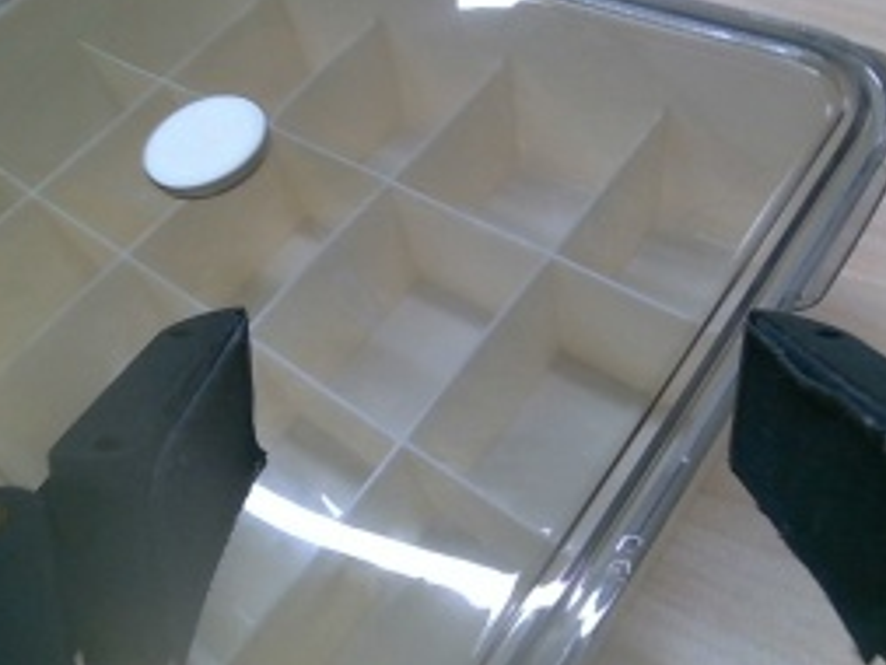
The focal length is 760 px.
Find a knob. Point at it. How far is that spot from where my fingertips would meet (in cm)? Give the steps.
Where the fingertips would meet: pixel (486, 355), depth ≈ 11.2 cm
Knob: pixel (208, 148), depth ≈ 20.2 cm
Ahead = object depth − fingertip depth = 20.2 − 11.2 = 9.0 cm
Right of the fingertips ≈ -6.7 cm
Down from the fingertips ≈ -5.0 cm
Total distance = √(ahead² + right² + down²) = √(9.0² + (-6.7)² + (-5.0)²) = 12.3 cm
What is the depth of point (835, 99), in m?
0.177
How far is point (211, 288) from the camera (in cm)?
26.4
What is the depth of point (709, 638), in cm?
18.5
